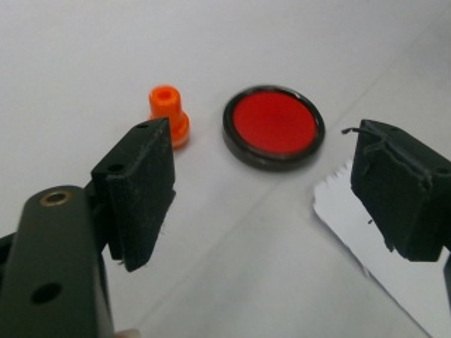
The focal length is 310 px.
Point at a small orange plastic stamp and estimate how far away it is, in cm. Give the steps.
Position in the image: (164, 97)
Edge pixels: (158, 86), (179, 146)
Size in the image = √((179 - 158)² + (146 - 86)²) = 64 px
Actual size ≈ 3.8 cm
Distance = focal length · actual size / size in the image = 310 · 3.8 / 64 = 18.4 cm
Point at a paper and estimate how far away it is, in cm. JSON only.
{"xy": [412, 280], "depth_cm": 16.4}
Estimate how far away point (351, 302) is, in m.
0.155
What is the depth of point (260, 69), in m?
0.249
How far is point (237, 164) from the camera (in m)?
0.194
